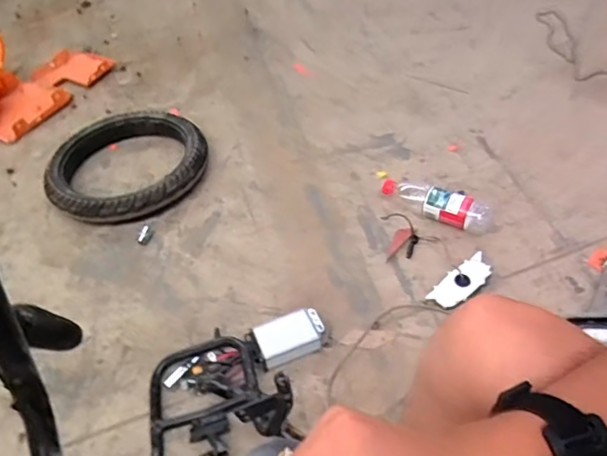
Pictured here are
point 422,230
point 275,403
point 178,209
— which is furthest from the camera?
point 178,209

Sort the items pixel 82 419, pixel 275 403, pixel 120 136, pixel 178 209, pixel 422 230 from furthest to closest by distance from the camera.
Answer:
pixel 120 136
pixel 178 209
pixel 422 230
pixel 82 419
pixel 275 403

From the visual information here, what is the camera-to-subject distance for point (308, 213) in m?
1.128

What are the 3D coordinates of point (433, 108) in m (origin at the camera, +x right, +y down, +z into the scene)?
(0.334, -0.305, 1.361)

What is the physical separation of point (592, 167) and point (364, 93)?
0.592 m

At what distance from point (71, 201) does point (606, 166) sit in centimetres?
116.1

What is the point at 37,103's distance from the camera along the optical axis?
1.483 meters

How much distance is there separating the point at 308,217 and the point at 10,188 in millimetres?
723

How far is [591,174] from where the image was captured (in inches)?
45.33

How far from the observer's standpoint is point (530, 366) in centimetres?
35.1

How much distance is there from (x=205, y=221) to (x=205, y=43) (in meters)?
0.804

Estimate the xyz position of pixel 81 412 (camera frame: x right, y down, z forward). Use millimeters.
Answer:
(-354, 294, 857)

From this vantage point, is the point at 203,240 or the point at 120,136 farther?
the point at 120,136

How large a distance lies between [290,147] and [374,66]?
1.389 ft

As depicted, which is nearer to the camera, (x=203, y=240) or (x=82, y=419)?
(x=82, y=419)

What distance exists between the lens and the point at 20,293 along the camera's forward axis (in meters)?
1.037

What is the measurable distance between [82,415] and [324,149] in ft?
2.492

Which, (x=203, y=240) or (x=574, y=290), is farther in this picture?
(x=203, y=240)

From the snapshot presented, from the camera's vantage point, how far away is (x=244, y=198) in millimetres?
1175

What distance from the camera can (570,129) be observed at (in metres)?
1.264

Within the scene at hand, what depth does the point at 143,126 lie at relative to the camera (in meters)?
1.328

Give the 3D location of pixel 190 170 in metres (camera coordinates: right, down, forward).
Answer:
(-0.249, -0.126, 1.174)

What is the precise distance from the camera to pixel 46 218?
3.807ft
